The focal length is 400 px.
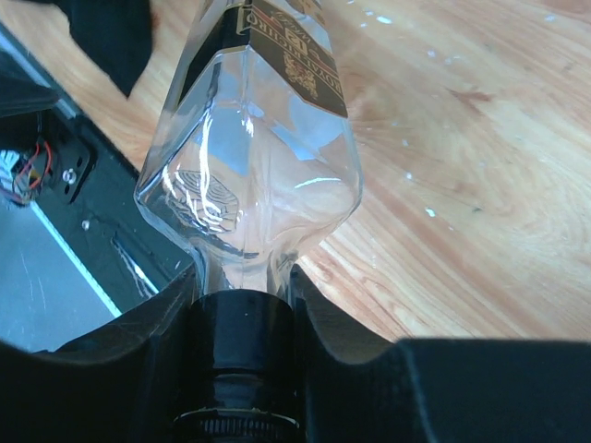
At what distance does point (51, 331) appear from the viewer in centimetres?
43.2

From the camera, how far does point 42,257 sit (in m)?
0.427

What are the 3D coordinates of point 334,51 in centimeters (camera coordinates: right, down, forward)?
(2.6, -11.6, 27.1)

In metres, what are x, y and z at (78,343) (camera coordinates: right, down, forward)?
(-0.040, 0.023, 0.070)

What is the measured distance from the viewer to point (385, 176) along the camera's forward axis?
0.266 metres

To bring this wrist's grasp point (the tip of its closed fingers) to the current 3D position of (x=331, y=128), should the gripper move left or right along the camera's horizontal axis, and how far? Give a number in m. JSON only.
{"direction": "right", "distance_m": 0.031}

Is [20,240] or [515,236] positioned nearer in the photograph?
[515,236]

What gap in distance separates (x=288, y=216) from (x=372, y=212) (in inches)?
6.28

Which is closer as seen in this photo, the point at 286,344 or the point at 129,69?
the point at 286,344

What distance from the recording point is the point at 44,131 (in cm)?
38.9

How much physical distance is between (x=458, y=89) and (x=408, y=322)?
0.150 meters

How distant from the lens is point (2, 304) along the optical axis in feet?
1.544

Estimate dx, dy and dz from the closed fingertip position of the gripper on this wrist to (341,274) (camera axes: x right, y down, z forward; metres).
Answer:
(0.051, 0.019, 0.137)

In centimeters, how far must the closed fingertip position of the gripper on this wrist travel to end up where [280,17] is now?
9.8

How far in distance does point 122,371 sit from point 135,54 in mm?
347

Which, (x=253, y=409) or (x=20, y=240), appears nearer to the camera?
(x=253, y=409)

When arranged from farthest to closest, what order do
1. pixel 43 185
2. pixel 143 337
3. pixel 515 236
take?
pixel 43 185, pixel 515 236, pixel 143 337

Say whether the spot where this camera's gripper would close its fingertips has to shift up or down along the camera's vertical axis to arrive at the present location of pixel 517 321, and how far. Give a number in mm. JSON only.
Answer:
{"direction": "down", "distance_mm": 40}

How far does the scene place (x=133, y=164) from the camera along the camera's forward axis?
0.362 metres

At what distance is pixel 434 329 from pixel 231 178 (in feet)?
0.659

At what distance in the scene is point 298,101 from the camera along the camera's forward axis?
0.133m

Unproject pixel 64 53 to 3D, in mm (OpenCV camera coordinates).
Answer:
(-236, -171, 382)

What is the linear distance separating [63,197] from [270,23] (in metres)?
0.347

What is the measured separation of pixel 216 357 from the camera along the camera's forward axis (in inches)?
3.78

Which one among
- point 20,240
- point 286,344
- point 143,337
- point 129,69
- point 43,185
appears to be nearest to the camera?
point 143,337

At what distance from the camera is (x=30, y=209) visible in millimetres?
427

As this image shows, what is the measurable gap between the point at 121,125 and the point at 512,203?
0.322 metres
